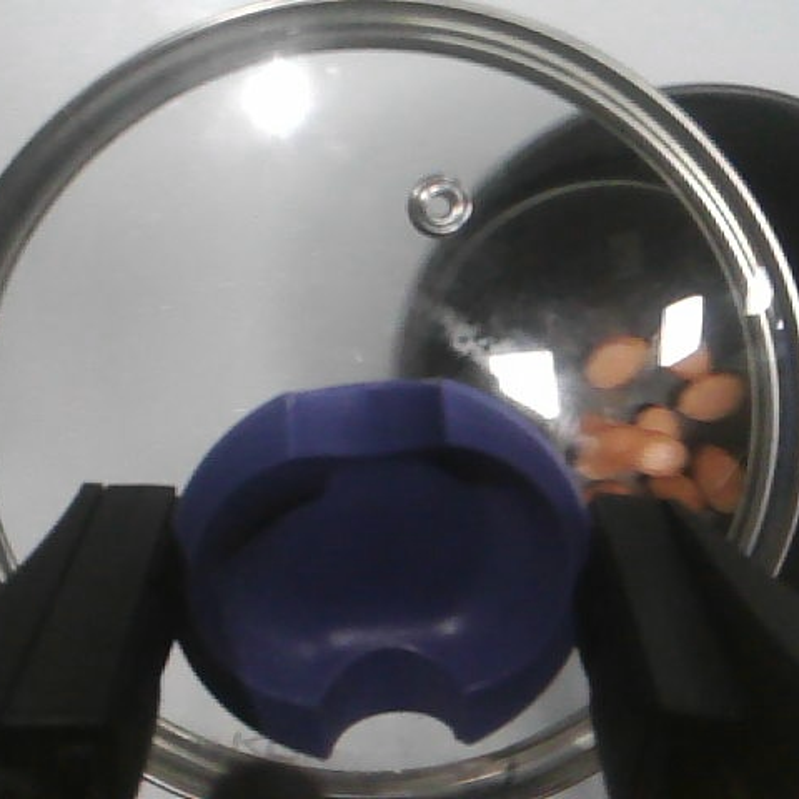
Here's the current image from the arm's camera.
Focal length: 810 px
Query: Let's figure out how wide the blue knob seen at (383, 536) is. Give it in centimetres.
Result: 4.9
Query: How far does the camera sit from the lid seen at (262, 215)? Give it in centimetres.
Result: 32.7
